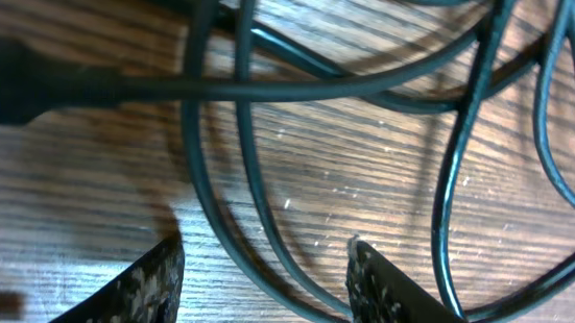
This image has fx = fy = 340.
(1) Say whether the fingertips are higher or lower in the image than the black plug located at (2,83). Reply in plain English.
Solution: The fingertips are lower in the image.
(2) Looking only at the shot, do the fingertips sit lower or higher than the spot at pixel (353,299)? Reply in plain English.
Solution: In the shot, the fingertips appear higher than the spot at pixel (353,299).
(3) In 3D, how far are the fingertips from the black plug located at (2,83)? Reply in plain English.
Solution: From the end effector fingertips to the black plug located at (2,83) it is 2.9 in.
